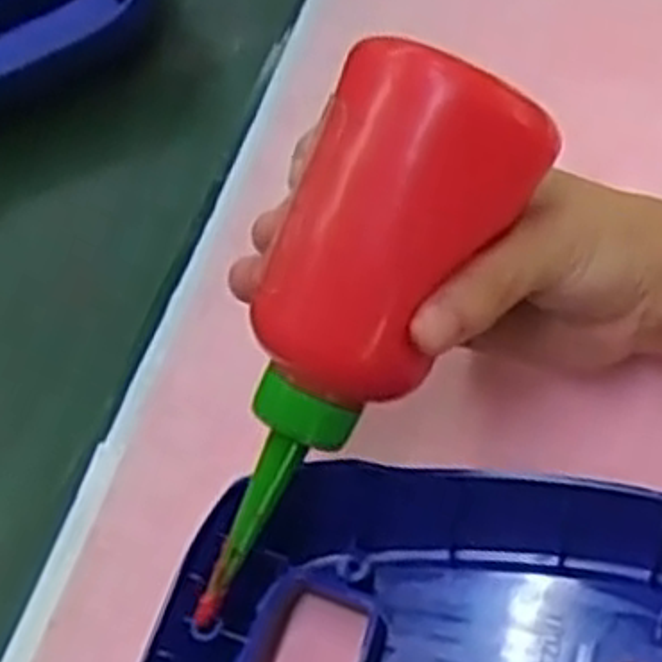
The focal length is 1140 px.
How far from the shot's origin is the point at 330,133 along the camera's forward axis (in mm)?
306

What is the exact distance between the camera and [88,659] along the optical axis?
1.231ft

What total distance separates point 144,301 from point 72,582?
0.12 meters

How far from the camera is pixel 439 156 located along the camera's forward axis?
30.1cm

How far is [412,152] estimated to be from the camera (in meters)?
0.30

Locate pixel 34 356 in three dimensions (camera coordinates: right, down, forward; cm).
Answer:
(-11.2, 0.9, 45.7)

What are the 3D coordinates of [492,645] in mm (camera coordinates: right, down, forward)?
(50, 95, 356)

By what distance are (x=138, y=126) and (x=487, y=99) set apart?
25.1cm

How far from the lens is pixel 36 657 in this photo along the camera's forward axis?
377mm

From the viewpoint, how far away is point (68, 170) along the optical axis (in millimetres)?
507

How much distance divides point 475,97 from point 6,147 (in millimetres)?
282

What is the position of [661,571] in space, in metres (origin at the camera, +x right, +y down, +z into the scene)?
(0.104, 0.075, 0.359)

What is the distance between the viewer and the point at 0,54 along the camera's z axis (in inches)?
19.26

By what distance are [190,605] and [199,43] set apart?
274 mm

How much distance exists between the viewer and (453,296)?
31.3 cm

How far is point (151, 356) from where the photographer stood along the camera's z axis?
436mm
